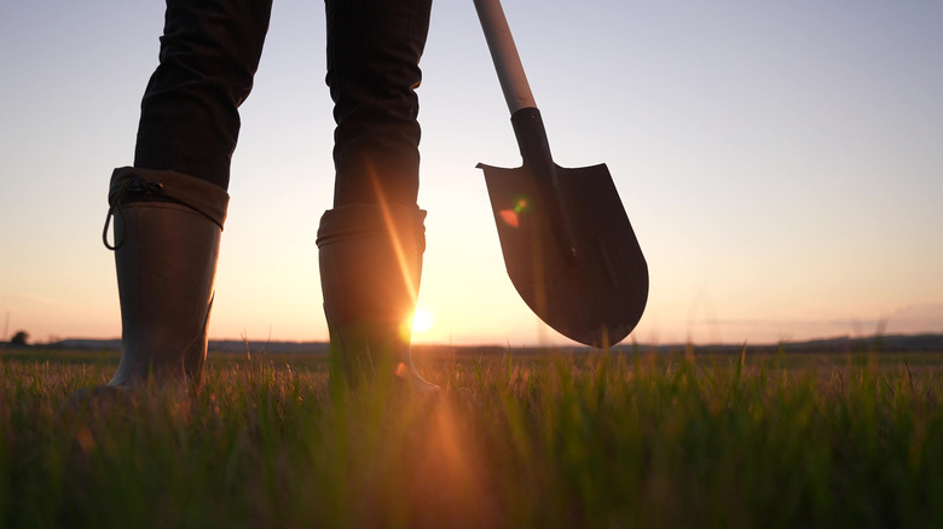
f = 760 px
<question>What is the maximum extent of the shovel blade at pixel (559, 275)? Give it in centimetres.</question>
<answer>32.2 cm</answer>
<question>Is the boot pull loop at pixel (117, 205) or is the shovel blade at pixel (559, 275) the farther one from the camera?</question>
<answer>the shovel blade</answer>
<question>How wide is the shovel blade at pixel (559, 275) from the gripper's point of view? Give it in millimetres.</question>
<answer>213 mm</answer>
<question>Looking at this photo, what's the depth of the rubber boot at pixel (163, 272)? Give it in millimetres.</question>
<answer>954 mm</answer>
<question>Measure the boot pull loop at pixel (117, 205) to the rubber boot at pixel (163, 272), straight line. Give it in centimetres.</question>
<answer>10.1 cm</answer>
